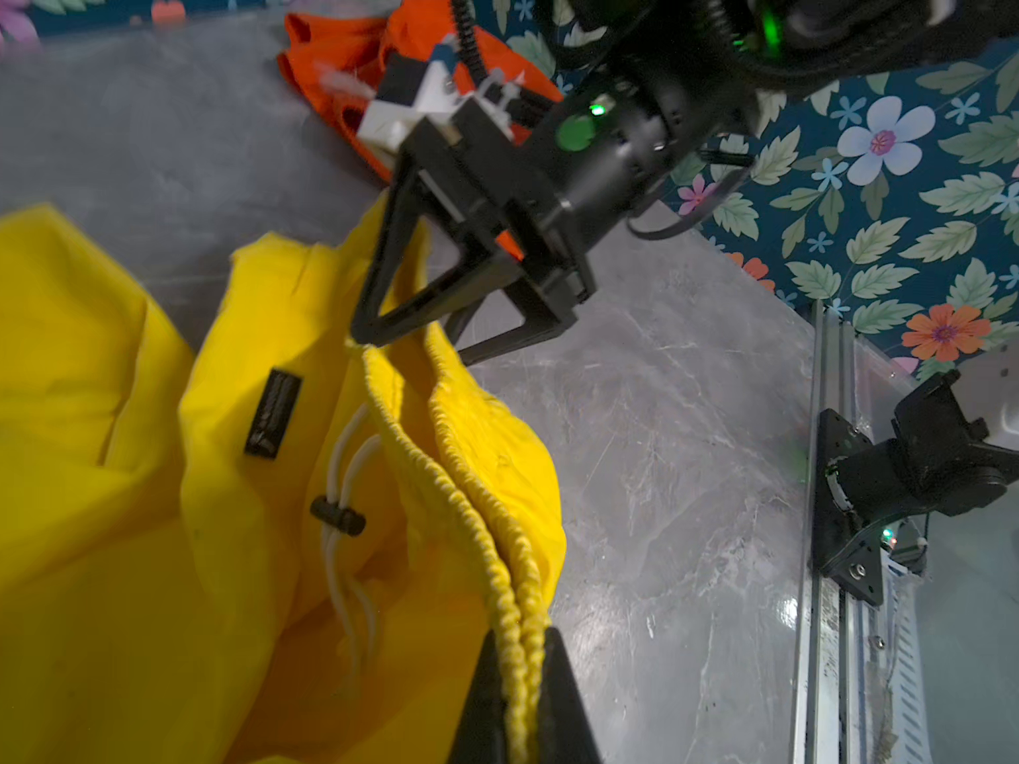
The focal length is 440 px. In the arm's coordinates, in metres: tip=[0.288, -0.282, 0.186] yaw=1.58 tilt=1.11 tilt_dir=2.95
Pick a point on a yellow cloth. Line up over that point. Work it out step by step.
Yellow cloth: pixel (52, 536)
Going straight down, the gripper lands at: (523, 658)
Offset right in the image ≈ -0.155 m
Offset up in the image ≈ 0.053 m
Image right, in the arm's axes = (cos(yaw), sin(yaw)) = (cos(1.58), sin(1.58)) = (-0.009, 1.000)
Image up, in the arm's axes = (-sin(yaw), cos(yaw)) = (-1.000, -0.009)
Move = offset right * image right + offset up * image up = -0.155 * (-0.009, 1.000) + 0.053 * (-1.000, -0.009) = (-0.052, -0.155) m
Target = tip + move = (0.288, -0.282) + (-0.052, -0.155) = (0.236, -0.437) m
Length of the move = sqrt((-0.052)^2 + (-0.155)^2) = 0.163 m
Lined up to begin with (within 0.02 m)? 0.163 >= 0.02, so no
